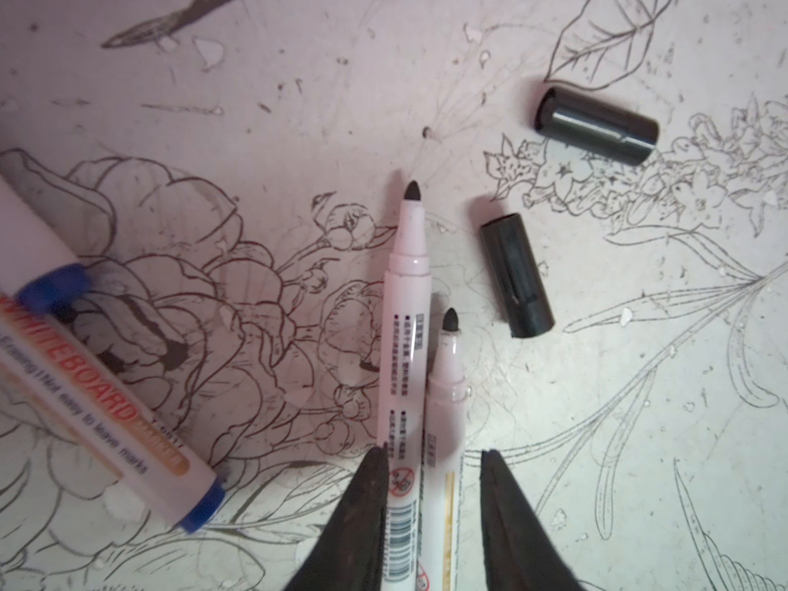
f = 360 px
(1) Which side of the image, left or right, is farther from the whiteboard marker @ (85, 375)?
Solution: Right.
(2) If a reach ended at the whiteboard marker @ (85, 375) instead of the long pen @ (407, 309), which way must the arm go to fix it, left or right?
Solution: Right.
